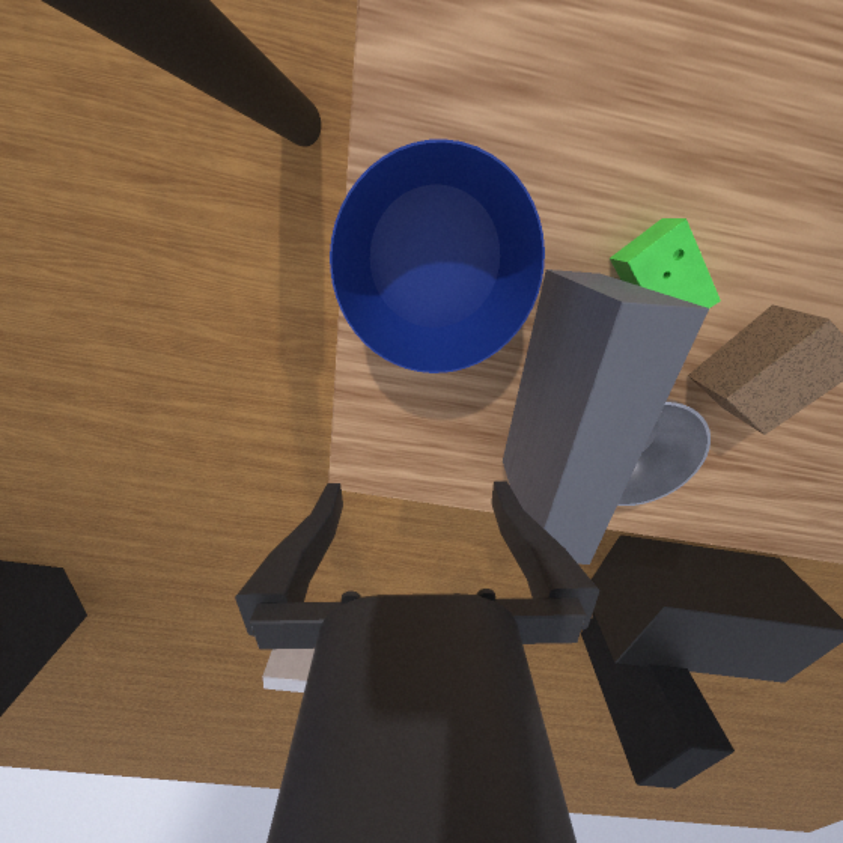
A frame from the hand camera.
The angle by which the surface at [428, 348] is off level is 77°.
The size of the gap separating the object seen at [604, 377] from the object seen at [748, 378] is 5 in.
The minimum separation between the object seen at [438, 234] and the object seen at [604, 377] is 1 in.
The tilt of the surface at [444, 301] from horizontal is 0°.
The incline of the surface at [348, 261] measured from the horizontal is 79°.
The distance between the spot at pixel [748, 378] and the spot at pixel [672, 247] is 5 in.
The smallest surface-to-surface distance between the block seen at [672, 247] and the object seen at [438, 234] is 3 in.
